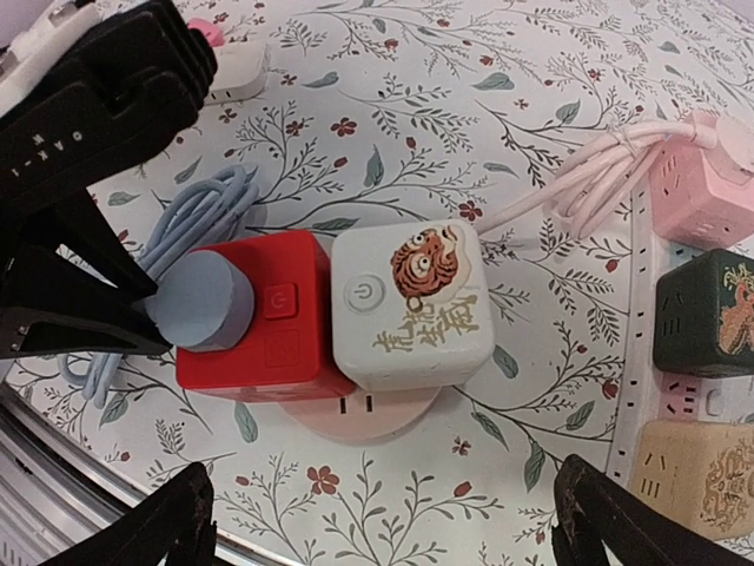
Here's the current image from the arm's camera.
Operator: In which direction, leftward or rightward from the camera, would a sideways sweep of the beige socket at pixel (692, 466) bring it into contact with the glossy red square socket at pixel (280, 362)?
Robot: leftward
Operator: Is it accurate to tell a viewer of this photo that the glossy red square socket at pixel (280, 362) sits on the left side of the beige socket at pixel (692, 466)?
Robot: yes
